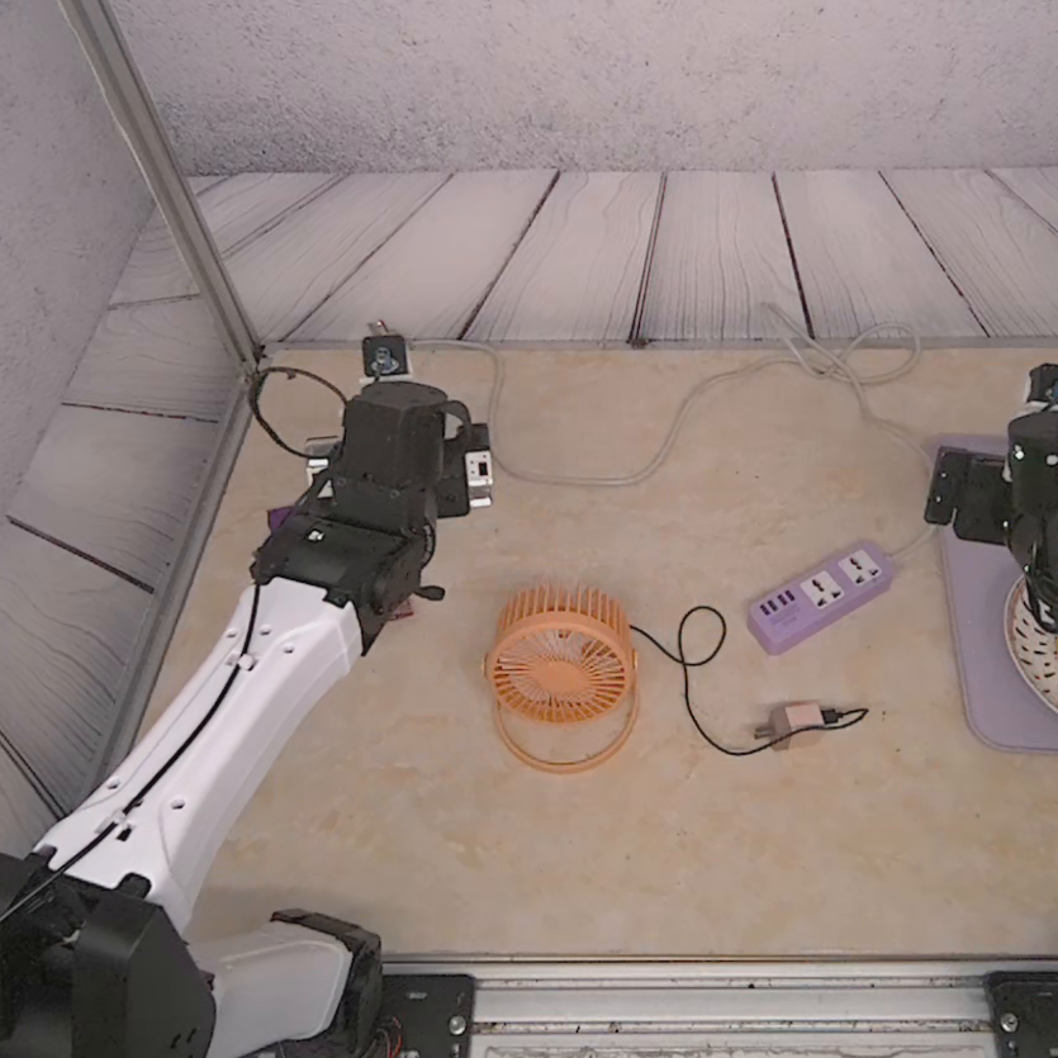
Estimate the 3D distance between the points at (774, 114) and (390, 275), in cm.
50.6
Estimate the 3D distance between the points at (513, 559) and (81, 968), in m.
0.647
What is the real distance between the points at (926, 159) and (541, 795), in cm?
77.6
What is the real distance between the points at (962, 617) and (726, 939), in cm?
38.6
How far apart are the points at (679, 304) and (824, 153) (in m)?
0.268
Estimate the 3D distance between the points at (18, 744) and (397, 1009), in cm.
39.8
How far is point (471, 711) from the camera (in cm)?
92.1
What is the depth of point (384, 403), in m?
0.604
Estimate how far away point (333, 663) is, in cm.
54.0
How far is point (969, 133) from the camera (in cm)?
104.3
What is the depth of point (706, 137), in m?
1.047
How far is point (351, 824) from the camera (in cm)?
85.7
